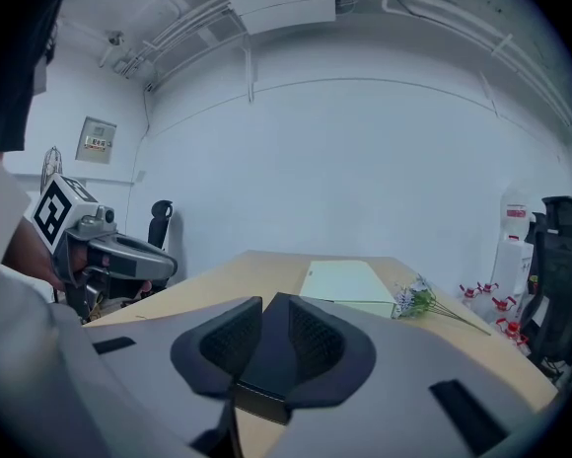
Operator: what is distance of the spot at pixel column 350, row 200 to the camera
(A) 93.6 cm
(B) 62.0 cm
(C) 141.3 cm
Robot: (A)
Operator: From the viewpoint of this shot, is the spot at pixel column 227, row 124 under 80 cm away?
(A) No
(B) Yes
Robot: (A)
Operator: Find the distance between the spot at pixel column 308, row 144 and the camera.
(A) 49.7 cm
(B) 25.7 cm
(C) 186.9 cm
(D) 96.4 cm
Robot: (D)
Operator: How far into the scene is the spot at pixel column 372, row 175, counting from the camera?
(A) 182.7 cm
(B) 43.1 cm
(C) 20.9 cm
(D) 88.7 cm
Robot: (D)
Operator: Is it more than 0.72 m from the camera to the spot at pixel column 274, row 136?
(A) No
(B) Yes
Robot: (B)
